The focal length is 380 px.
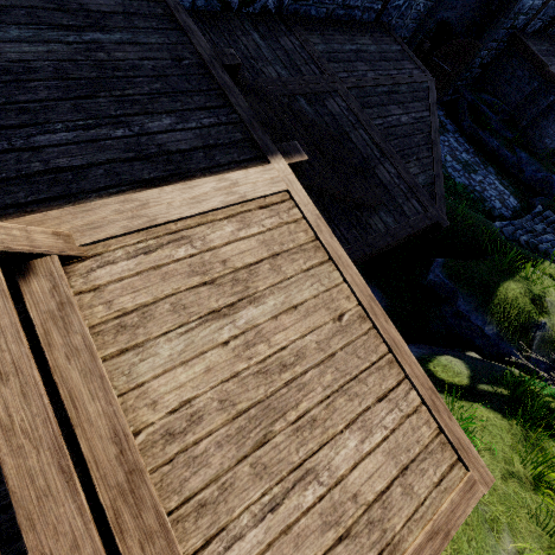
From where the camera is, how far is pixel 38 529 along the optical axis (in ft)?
5.79

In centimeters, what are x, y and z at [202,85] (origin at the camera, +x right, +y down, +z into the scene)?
(-74, -192, 371)

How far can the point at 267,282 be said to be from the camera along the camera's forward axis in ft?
9.84

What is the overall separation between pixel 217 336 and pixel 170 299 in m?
0.41

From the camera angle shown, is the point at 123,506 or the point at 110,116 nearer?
the point at 123,506

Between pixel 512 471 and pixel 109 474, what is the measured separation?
5.08m

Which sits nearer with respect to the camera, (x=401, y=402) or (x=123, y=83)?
(x=401, y=402)

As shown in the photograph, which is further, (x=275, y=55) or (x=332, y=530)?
(x=275, y=55)

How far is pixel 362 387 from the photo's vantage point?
2.88 m

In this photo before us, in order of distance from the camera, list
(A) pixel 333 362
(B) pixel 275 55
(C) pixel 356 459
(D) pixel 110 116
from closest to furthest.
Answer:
(C) pixel 356 459, (A) pixel 333 362, (D) pixel 110 116, (B) pixel 275 55

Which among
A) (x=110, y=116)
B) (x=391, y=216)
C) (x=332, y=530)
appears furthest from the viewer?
(x=391, y=216)

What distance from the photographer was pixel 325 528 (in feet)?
7.93

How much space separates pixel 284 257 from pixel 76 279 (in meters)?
1.46

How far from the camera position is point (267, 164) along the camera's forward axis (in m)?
3.54

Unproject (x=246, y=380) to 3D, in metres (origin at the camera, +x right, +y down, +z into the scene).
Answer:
(-0.19, 0.67, 2.63)

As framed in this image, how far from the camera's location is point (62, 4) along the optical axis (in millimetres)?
3554

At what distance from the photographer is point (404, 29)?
1118 cm

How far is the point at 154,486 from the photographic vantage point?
2244mm

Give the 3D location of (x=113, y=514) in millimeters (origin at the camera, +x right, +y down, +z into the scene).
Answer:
(-773, 1121, 2040)

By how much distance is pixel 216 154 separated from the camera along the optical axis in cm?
338

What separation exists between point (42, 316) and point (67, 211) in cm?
78

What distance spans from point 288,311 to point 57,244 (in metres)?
1.59

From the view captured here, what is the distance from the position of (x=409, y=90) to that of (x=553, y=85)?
11058 mm
